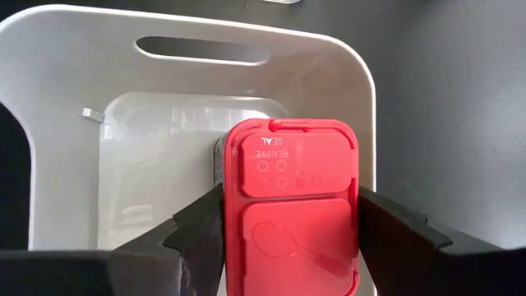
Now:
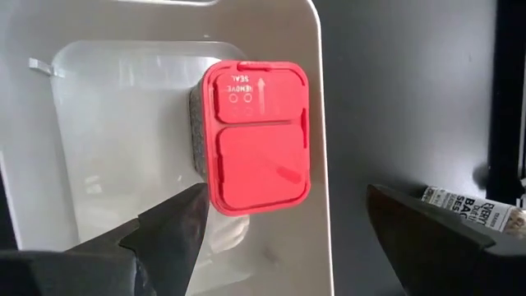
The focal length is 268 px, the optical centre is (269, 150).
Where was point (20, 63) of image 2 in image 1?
[73, 113]
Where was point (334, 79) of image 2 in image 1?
[382, 139]
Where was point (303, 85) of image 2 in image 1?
[352, 148]
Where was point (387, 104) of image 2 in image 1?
[444, 169]
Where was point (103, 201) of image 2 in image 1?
hidden
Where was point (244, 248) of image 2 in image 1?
out of view
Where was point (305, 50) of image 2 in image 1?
[353, 110]
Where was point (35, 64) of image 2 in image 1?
[88, 113]
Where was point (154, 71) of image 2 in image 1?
[197, 122]
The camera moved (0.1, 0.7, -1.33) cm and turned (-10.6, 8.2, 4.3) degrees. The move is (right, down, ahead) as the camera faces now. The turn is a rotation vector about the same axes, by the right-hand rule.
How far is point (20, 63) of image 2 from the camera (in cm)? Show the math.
Same point in image 1: (73, 113)
Lens distortion: small
Corrected for the turn = (73, 113) rotated by (10.6, -8.2, -4.3) degrees = (-9, 71)
Disparity in x = -9 - 20 = -29 px
Pixels from centre = -9 - 269 = -278 px
Depth = (focal length * move right - pixels from centre * move ahead) / disparity = (268 * 0.1 - (-278) * (-1.33)) / (-29) = (26.8 - 369.74) / (-29) = -342.94 / (-29) = 11.8 cm
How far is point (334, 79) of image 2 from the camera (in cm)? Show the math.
Same point in image 1: (382, 139)
Lens distortion: small
Corrected for the turn = (382, 139) rotated by (10.6, -8.2, -4.3) degrees = (339, 83)
Disparity in x = 339 - 334 = 5 px, too small to triangulate
Depth by eye: about 22.8 cm
